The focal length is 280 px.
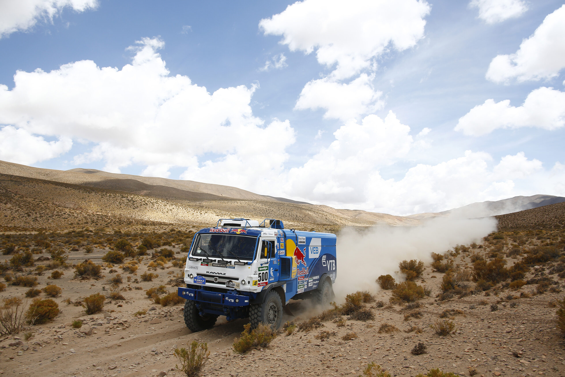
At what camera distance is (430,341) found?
6.79 metres

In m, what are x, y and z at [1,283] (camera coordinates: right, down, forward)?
(-12.62, 4.26, 12.78)

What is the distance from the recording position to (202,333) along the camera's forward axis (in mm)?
8828

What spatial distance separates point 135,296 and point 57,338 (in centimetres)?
498

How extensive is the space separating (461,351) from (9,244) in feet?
109

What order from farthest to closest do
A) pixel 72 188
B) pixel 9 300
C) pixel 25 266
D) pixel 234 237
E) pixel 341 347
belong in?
pixel 72 188 → pixel 25 266 → pixel 9 300 → pixel 234 237 → pixel 341 347

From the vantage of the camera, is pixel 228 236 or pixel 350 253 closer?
pixel 228 236

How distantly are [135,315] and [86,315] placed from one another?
165cm

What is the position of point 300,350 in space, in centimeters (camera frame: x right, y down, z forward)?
(45, 396, 697)

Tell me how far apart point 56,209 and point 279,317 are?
60.6 meters

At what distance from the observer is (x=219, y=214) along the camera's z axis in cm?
7812

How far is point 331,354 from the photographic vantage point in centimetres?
663

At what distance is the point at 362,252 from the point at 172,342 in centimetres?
1818

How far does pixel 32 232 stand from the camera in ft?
122

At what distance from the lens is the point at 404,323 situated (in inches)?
338

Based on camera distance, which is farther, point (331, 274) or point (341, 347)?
point (331, 274)

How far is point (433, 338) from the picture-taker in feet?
22.7

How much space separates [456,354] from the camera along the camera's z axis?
592cm

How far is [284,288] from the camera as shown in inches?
364

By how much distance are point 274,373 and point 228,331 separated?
12.1 ft

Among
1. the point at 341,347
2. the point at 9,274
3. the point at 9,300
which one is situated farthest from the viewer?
the point at 9,274

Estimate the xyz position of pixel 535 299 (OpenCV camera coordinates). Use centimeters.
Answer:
(808, 355, 908)

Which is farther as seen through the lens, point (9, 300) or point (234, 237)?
point (9, 300)
